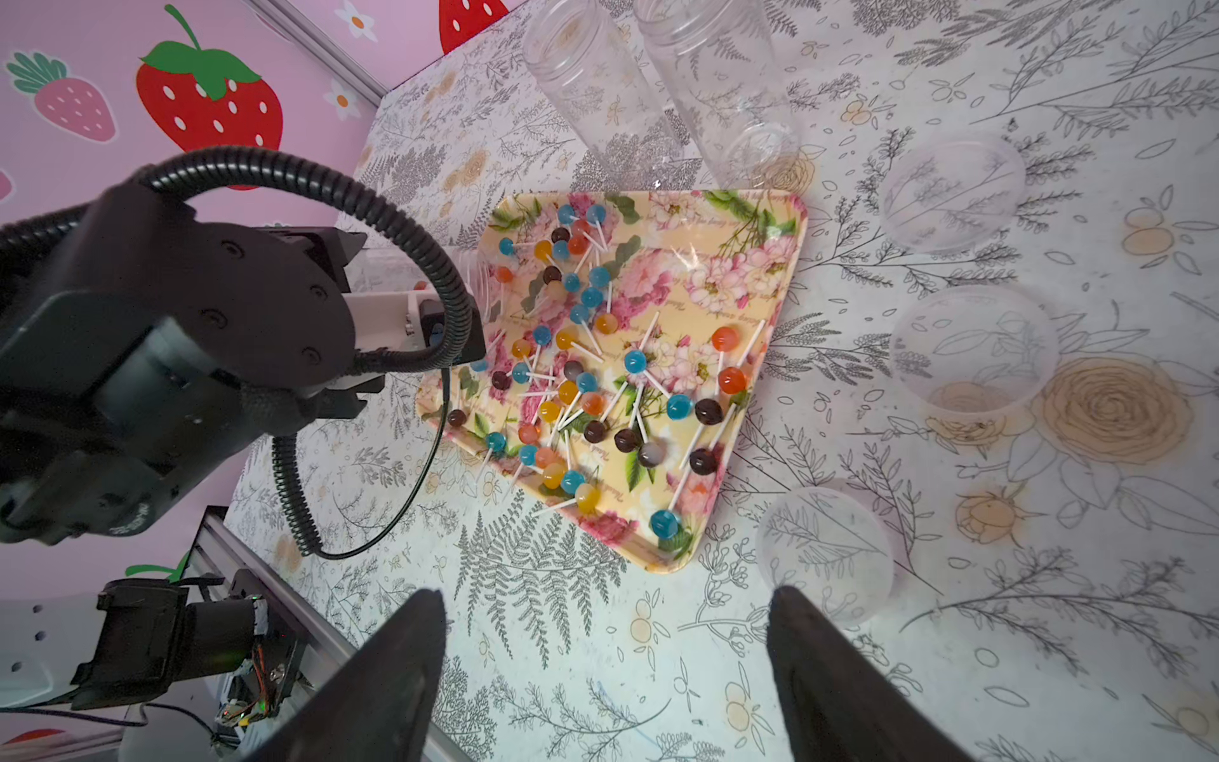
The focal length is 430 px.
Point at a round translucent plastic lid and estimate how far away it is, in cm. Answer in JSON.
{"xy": [954, 186], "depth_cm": 21.2}
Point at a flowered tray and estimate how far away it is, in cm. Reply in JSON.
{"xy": [700, 258], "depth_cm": 28.2}
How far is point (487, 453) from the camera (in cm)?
33.2
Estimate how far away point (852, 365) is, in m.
0.215
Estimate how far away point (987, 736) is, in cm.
15.5
